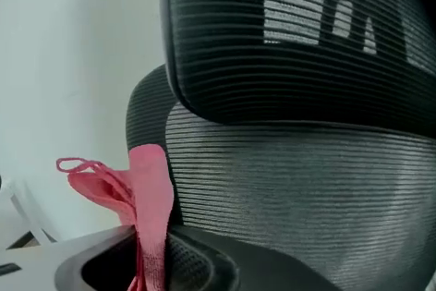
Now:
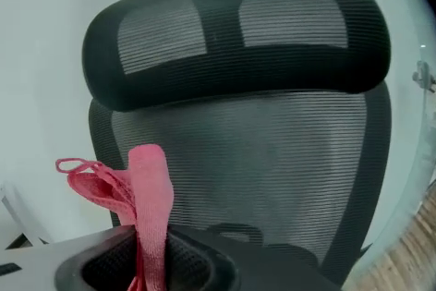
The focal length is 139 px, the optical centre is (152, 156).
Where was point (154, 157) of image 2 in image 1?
moved
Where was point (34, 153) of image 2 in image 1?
[45, 155]
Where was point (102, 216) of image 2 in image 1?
hidden
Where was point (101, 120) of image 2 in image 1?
[148, 128]
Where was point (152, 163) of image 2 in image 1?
moved
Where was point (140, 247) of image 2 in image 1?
on the gripper
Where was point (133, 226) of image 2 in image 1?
on the gripper
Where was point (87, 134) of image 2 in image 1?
[115, 142]
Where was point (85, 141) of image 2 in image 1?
[112, 152]
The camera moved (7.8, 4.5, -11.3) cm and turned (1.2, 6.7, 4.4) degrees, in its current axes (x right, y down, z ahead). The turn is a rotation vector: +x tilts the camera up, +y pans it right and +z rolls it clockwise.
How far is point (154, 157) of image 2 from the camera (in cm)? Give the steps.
Match in image 1: it moved, so can't triangulate
Estimated depth ~ 9.9 cm
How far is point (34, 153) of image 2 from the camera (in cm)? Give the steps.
Match in image 1: (45, 155)
Lens distortion: too large to triangulate
Estimated depth ~ 45.4 cm
